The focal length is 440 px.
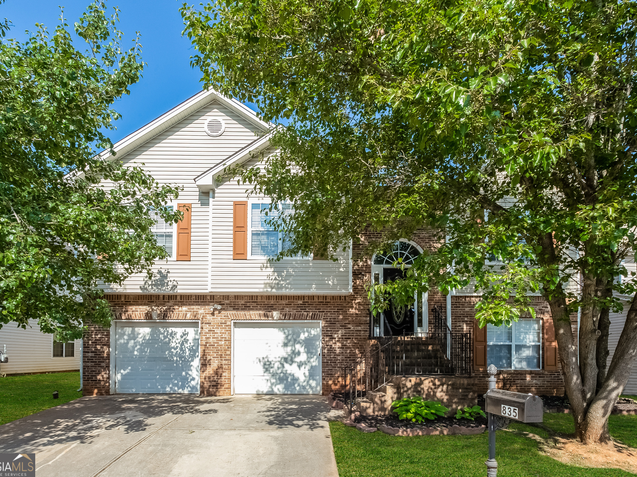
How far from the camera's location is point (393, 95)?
590cm

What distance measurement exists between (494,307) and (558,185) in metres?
2.99

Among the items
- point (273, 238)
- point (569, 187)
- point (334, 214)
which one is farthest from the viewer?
point (273, 238)

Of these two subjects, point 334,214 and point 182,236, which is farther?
point 182,236

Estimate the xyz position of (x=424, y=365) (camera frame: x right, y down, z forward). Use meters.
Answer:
(2.61, 3.12, 10.82)

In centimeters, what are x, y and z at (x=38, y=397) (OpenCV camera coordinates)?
(-771, 439, 1220)

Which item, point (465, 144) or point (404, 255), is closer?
point (465, 144)

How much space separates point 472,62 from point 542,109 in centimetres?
139

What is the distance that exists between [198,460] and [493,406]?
15.4ft

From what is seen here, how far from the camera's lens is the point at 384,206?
7.81 m

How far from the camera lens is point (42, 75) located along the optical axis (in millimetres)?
7107

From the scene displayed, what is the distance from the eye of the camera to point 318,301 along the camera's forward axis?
1224cm

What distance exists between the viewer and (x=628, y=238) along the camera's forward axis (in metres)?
5.73

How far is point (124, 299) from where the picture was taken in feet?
40.1

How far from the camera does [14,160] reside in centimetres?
720

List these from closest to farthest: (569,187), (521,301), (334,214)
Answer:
(521,301), (569,187), (334,214)

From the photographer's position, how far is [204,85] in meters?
8.24

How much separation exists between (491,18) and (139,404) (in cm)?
1087

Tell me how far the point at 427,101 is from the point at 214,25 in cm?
419

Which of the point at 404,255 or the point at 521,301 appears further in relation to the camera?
the point at 404,255

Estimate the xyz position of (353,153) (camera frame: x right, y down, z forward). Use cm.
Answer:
(66, -162, 837)

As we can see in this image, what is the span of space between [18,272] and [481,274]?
608 centimetres

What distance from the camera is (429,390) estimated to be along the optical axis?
9.51 m
